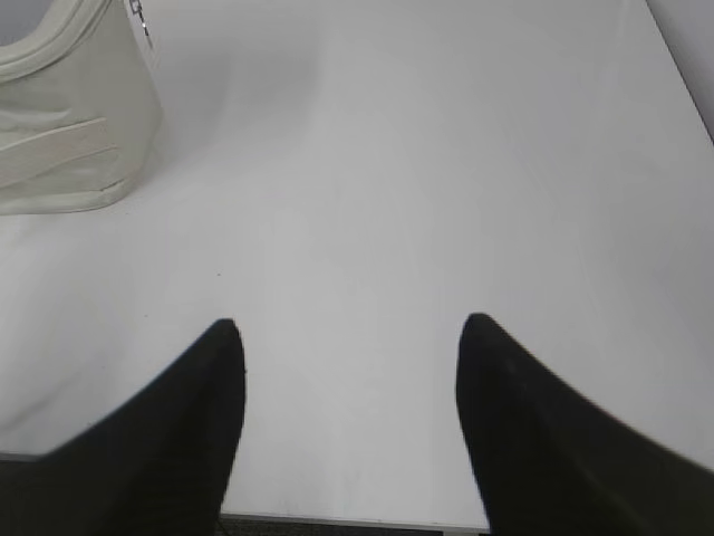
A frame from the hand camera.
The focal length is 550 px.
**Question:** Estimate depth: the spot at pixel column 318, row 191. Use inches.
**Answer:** About 16.5 inches

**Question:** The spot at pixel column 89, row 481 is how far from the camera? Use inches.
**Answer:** About 2.6 inches

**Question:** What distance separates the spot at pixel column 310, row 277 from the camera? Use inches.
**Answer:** About 14.6 inches

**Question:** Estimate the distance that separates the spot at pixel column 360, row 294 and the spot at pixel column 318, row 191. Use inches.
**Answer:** About 3.8 inches

